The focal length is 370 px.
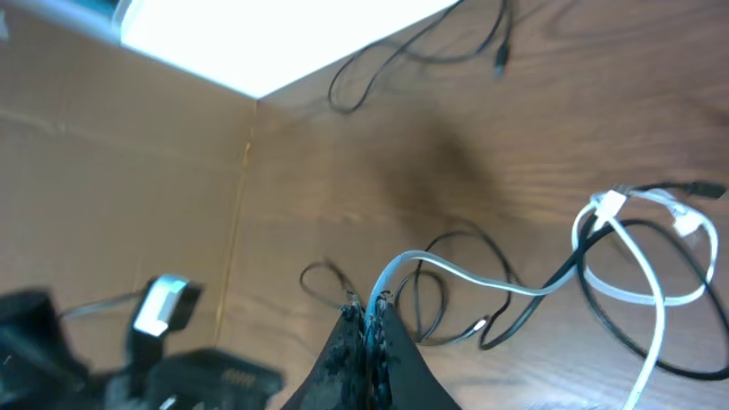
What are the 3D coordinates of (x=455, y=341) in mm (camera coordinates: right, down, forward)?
(122, 180, 480)

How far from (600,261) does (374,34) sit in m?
0.547

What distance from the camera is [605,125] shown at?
1.302ft

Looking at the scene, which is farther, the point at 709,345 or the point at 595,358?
the point at 595,358

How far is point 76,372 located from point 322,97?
66.0 cm

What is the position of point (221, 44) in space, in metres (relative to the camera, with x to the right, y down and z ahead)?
(-0.307, -0.348, 0.809)

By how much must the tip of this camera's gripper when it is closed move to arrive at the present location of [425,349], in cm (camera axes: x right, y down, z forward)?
(9.0, 16.8, 41.7)

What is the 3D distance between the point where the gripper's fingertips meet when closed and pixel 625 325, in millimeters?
373

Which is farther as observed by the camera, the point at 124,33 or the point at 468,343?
the point at 124,33

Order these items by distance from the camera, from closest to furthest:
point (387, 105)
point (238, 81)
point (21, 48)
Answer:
point (387, 105)
point (21, 48)
point (238, 81)

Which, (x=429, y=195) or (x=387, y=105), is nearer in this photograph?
(x=429, y=195)

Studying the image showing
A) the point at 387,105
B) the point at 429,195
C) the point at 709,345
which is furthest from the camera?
the point at 387,105

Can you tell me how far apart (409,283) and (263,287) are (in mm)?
429

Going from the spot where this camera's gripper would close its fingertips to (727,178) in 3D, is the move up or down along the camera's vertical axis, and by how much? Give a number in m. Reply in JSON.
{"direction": "up", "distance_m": 0.056}

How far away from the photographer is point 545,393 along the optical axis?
393 millimetres

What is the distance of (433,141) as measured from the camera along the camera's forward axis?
56.7 centimetres

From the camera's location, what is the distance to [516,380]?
0.416 meters

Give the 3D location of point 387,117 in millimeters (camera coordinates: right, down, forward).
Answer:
(47, -150, 650)

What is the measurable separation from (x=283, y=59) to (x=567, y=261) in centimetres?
71.3

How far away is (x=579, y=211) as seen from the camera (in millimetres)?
400

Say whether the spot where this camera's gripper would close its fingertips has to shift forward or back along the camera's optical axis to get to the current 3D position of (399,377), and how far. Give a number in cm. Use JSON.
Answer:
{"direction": "back", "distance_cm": 3.2}

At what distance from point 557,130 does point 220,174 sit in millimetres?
829

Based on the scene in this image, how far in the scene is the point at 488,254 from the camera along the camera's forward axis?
46.8 cm

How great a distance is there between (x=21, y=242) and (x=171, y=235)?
0.276m

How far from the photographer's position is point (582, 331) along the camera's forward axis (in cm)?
37.8

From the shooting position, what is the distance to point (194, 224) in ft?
3.108

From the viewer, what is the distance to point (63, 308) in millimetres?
766
